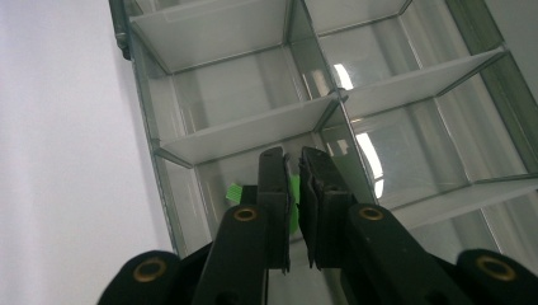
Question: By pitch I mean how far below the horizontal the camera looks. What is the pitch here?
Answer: approx. 79°

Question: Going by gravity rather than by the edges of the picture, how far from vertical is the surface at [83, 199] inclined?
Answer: approx. 90°

